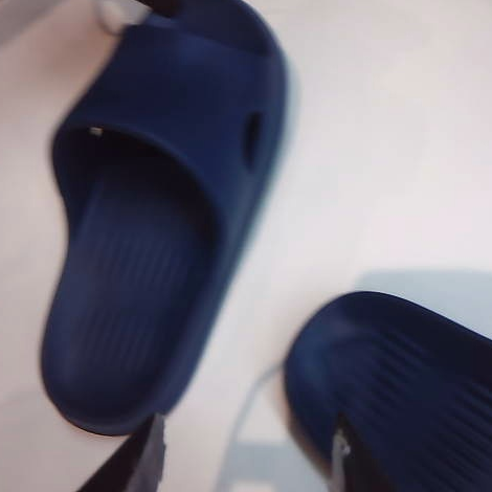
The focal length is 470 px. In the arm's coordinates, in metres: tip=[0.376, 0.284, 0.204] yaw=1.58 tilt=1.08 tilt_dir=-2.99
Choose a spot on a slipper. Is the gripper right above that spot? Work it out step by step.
Slipper: pixel (170, 185)
Spot straight below the gripper: (360, 474)
Offset right in the image ≈ -0.110 m
Offset up in the image ≈ 0.164 m
Image right, in the arm's axes = (cos(yaw), sin(yaw)) = (cos(1.58), sin(1.58)) = (-0.009, 1.000)
Image up, in the arm's axes = (-sin(yaw), cos(yaw)) = (-1.000, -0.009)
Move = offset right × image right + offset up × image up = -0.110 × (-0.009, 1.000) + 0.164 × (-1.000, -0.009) = (-0.163, -0.111) m
Target = tip + move = (0.376, 0.284) + (-0.163, -0.111) = (0.213, 0.173) m
Length of the move = √((-0.163)² + (-0.111)²) = 0.197 m
Lined up (within 0.02 m)? 0.197 ≥ 0.02, so no
